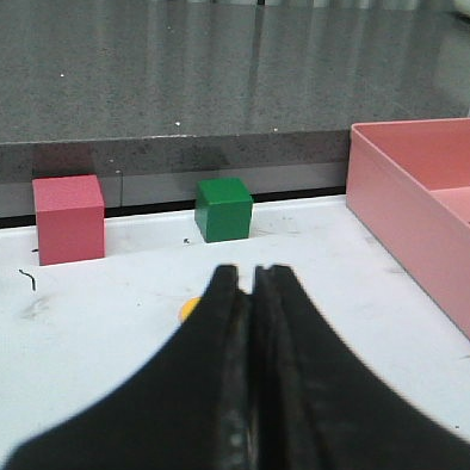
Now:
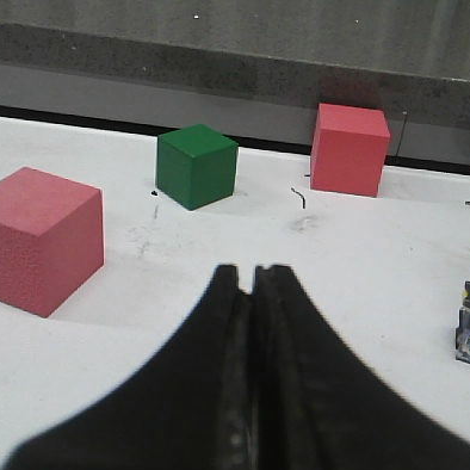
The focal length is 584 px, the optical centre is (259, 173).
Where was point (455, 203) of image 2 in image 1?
[175, 244]
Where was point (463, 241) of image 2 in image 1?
[183, 282]
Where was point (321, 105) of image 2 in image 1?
[35, 182]
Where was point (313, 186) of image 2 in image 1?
[41, 263]
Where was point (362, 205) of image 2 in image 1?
[91, 270]
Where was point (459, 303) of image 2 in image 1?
hidden
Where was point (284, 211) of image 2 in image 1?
[14, 299]
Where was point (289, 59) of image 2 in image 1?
out of view
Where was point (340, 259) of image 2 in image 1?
[74, 337]
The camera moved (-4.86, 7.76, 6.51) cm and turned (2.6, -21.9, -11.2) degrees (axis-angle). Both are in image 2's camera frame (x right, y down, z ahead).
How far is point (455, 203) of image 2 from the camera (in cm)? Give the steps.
Match in image 1: (175, 244)
Lens distortion: small
Corrected for the turn = (175, 244) rotated by (-2.6, 21.9, 11.2) degrees = (385, 277)
Disparity in y = 277 - 203 = 74 px
Pixels from centre = 277 - 173 = 104 px
Depth = (focal length * move down - pixels from centre * move ahead) / disparity = (584 * 7.76 - 104 * 6.51) / 74 = (4531.84 - 677.04) / 74 = 3854.8 / 74 = 52.1 cm
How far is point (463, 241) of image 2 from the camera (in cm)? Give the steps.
Match in image 1: (183, 282)
Lens distortion: small
Corrected for the turn = (183, 282) rotated by (-2.6, 21.9, 11.2) degrees = (385, 317)
Disparity in x = 385 - 463 = -78 px
Pixels from centre = 385 - 259 = 126 px
Depth = (focal length * move right - pixels from centre * move ahead) / disparity = (584 * (-4.86) - 126 * 6.51) / (-78) = (-2838.24 - 820.26) / (-78) = -3658.5 / (-78) = 46.9 cm
